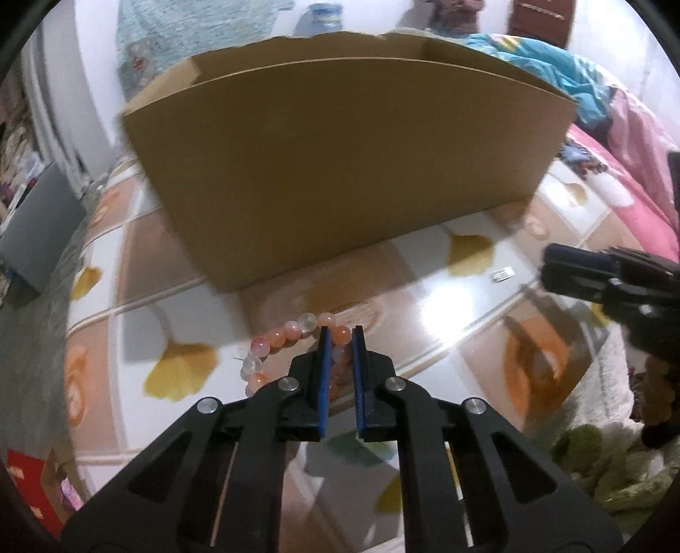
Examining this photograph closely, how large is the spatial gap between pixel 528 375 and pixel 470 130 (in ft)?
0.452

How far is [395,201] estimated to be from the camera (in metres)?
0.131

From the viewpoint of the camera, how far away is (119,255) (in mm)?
156

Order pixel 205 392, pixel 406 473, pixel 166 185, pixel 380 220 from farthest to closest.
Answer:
pixel 380 220
pixel 205 392
pixel 166 185
pixel 406 473

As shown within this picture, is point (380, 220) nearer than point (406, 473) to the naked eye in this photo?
No

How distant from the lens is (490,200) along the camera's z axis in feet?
0.571

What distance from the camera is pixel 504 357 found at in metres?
0.121

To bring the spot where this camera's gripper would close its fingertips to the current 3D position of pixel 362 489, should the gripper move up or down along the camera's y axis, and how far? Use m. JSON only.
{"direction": "down", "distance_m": 0.064}

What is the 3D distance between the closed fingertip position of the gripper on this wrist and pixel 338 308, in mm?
17

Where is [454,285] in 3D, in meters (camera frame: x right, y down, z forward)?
(0.069, 0.009, 0.149)

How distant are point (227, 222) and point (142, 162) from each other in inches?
1.73

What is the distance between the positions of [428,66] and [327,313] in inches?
4.91

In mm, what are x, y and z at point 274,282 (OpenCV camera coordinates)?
(-39, 7, 147)

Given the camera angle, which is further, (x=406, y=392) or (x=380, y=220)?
(x=380, y=220)

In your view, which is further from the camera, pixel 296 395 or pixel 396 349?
pixel 396 349

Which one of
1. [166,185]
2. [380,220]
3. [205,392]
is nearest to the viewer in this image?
[166,185]

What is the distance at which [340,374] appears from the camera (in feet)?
0.389

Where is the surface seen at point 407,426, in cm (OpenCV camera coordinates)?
(1.8, 4.2, 6.0)

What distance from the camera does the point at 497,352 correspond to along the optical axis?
0.405ft

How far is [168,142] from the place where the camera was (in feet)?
0.200

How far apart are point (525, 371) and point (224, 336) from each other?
6.76 inches

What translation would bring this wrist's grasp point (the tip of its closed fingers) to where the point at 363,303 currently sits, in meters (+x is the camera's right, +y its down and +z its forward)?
(0.012, -0.017, 0.011)

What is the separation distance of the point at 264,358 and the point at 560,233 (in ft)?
0.854

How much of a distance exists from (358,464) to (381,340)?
0.210 feet

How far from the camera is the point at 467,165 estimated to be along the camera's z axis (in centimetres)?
12.7

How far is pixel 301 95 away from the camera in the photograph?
6.8cm

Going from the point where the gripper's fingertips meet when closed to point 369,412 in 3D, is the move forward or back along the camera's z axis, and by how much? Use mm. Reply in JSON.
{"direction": "back", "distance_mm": 62}
